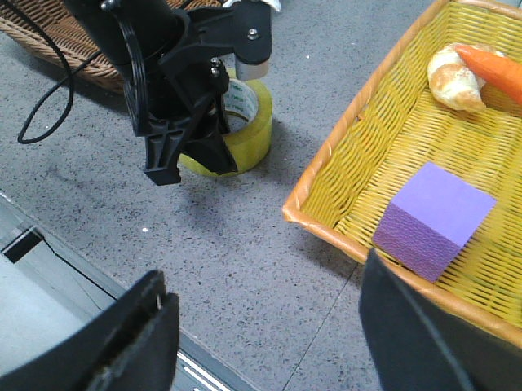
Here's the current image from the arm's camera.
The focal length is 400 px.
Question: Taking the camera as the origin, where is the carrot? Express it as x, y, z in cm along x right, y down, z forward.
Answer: 24.8, -11.8, 41.7

